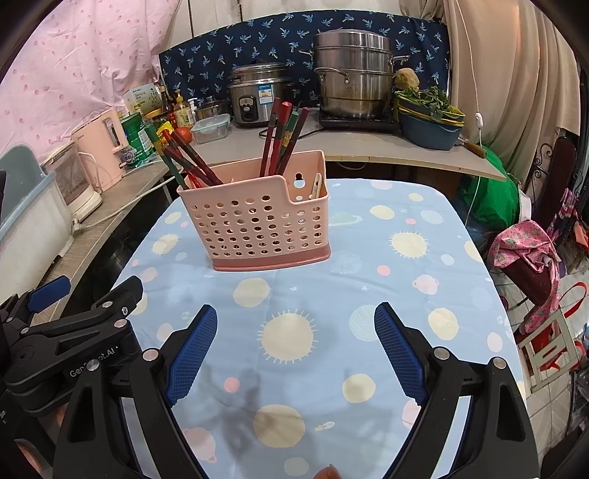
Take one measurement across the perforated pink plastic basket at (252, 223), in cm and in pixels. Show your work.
Physical span ≈ 15.9 cm
Edge pixels: (249, 159), (264, 269)
Span in the image = √((264 - 249)² + (269 - 159)²) = 111 px
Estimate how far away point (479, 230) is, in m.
0.736
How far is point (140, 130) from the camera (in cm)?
60.7
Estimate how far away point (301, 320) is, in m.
0.269
